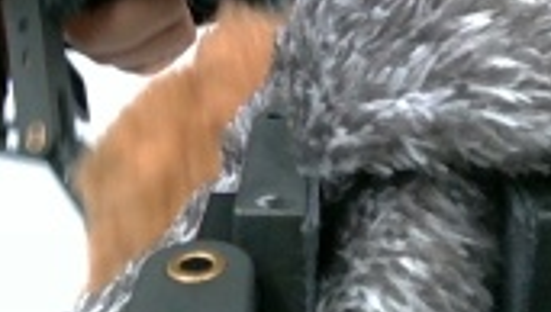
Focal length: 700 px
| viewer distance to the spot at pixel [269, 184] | 7.8 centimetres |
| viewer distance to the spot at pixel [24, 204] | 50.1 centimetres |
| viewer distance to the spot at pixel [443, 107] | 7.5 centimetres |
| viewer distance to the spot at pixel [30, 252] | 47.1 centimetres |
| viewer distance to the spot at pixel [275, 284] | 7.6 centimetres |
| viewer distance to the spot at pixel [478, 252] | 7.6 centimetres |
